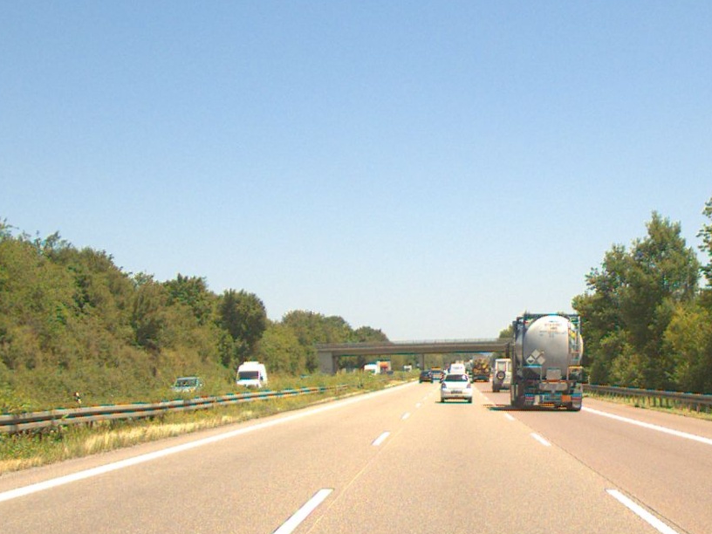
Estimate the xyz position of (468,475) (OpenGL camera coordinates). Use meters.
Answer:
(1.68, -2.96, -20.78)

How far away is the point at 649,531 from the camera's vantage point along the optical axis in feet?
43.7

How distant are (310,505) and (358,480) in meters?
4.04

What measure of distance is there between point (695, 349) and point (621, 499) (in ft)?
201

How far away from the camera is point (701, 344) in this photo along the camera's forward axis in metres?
73.8

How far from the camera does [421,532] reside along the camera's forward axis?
13.4 metres

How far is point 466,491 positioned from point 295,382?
53.7 m

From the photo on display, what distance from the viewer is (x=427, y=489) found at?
18.4m

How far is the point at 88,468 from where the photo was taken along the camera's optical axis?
23.0m

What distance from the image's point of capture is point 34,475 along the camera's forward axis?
21.3m

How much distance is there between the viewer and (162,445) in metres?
30.2

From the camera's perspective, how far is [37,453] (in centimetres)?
2483

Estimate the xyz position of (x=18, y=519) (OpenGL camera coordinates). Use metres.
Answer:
(-3.48, -2.50, -14.82)

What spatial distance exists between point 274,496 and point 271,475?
3.55 m

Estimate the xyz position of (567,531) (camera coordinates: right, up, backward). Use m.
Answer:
(2.03, -2.42, -13.32)

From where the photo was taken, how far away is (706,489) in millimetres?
18077
